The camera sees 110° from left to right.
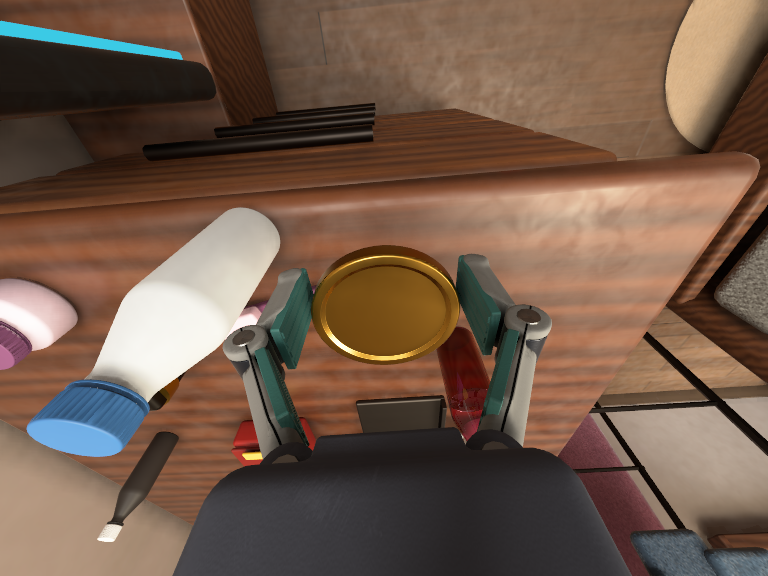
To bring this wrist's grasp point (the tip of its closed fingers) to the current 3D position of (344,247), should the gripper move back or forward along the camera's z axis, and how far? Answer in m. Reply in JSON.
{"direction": "forward", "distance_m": 0.150}

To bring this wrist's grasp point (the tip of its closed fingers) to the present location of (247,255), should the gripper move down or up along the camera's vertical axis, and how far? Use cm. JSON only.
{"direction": "up", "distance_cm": 2.6}

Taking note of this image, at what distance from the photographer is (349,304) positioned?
0.442 feet

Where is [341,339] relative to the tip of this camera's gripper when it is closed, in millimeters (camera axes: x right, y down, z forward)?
(-24, 28, 13)

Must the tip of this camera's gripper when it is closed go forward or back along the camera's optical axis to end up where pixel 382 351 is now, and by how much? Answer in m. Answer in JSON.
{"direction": "forward", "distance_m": 0.020}

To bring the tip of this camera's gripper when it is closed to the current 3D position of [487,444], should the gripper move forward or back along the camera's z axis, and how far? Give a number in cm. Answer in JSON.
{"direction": "back", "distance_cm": 7.5}

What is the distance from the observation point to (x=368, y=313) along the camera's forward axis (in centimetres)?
13.9

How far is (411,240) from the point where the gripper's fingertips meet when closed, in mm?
158

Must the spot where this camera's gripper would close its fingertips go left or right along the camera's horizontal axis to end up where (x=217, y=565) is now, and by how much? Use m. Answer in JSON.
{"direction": "left", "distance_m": 0.025}

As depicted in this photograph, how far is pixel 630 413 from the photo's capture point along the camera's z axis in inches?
82.57

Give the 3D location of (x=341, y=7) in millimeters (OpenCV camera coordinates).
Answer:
(-135, -889, 857)

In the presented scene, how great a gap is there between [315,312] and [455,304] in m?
0.070

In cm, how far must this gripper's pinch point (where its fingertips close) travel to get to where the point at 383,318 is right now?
1.6

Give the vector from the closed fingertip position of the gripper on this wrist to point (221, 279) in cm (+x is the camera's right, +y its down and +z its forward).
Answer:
(-10.9, -0.6, 4.5)

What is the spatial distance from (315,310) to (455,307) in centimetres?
7.0

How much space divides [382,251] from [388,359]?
0.071 m

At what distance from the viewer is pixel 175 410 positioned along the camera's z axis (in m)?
0.469

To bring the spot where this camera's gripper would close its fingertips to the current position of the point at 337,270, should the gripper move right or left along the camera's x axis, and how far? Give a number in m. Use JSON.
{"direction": "left", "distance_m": 0.021}

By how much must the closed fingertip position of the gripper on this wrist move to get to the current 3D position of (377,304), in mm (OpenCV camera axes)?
(-3, 8, -1)

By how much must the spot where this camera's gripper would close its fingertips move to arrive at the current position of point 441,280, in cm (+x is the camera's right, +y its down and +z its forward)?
(2.7, -0.4, -1.1)
